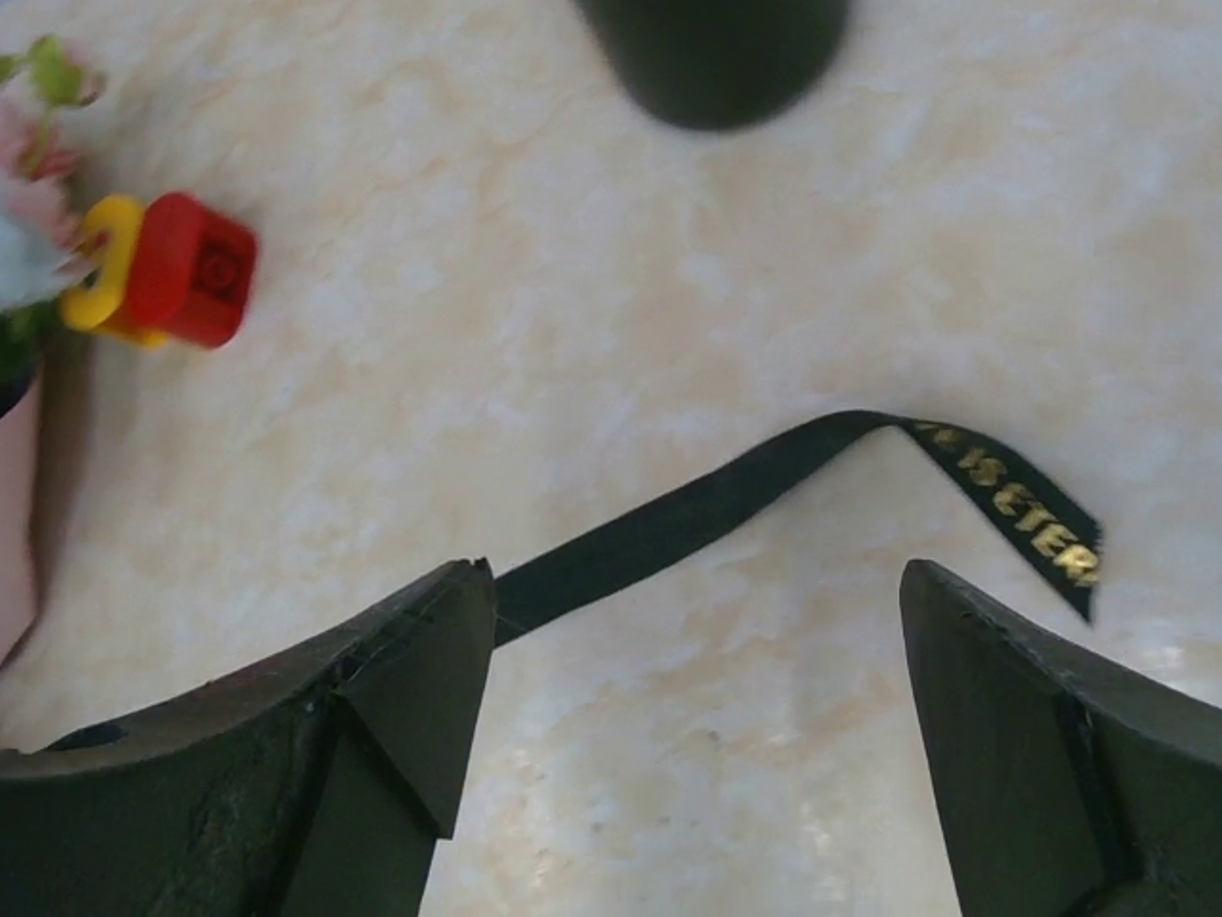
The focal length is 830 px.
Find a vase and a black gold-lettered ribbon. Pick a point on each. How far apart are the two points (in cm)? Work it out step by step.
Vase: at (715, 58), depth ≈ 27.7 cm
Black gold-lettered ribbon: at (648, 539), depth ≈ 29.4 cm
Difference across the image ≈ 16.5 cm
Depth difference = 29.4 - 27.7 = 1.7 cm
Distance = sqrt(difference across the image^2 + depth difference^2) = sqrt(16.5^2 + 1.7^2) = 16.6 cm
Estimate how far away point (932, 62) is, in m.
0.297
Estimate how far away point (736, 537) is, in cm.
28.5
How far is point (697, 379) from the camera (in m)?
0.301
